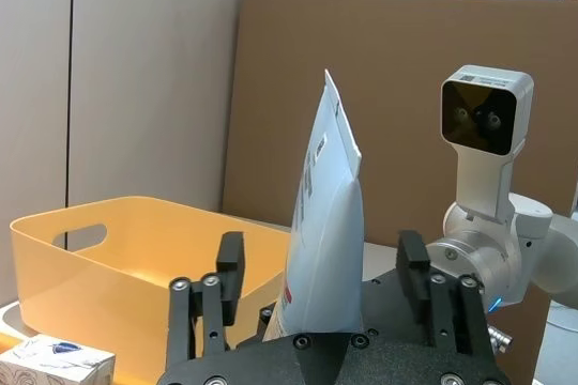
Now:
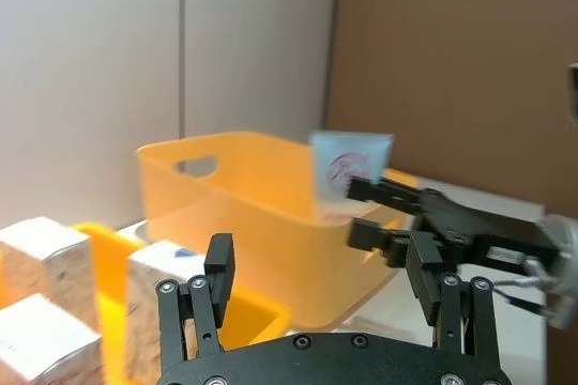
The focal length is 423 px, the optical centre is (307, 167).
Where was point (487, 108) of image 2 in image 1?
[375, 168]
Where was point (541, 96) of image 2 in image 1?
[419, 157]
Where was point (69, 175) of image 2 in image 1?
out of view
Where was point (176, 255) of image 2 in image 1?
[55, 350]
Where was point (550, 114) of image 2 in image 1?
[428, 173]
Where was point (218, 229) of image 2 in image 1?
[107, 309]
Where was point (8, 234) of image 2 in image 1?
out of view
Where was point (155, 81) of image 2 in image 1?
[36, 146]
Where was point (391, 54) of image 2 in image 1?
[286, 116]
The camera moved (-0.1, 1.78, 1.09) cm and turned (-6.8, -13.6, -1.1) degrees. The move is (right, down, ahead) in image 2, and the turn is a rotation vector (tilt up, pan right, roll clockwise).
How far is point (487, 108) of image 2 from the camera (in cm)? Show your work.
Same point in image 1: (375, 168)
Lens distortion: small
Without the rotation = (375, 168) rotated by (6.8, 13.6, 1.1) degrees = (486, 118)
Disparity in y = 118 - 108 = 10 px
Pixels from centre = 118 - 167 = -49 px
Depth = (focal length * move down - pixels from centre * move ahead) / disparity = (423 * 1.78 - (-49) * 1.09) / 10 = (752.94 - (-53.41)) / 10 = 806.35 / 10 = 80.6 cm
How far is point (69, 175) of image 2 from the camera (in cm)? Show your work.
Same point in image 1: out of view, so can't triangulate
Estimated depth ~ 47.4 cm
